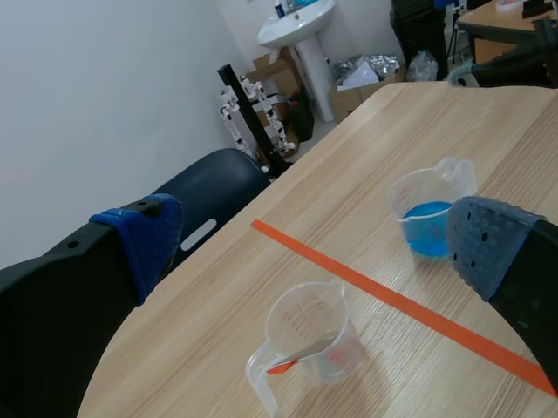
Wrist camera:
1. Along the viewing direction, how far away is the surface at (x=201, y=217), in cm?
Approximately 83.2 cm
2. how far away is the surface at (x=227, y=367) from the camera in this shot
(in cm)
Approximately 45.6 cm
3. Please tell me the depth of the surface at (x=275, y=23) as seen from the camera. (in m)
Approximately 2.282 m
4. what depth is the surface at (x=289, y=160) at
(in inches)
Approximately 89.6 in
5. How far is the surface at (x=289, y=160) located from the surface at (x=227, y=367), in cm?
Approximately 190.9 cm
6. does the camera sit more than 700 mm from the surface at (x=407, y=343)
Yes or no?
No
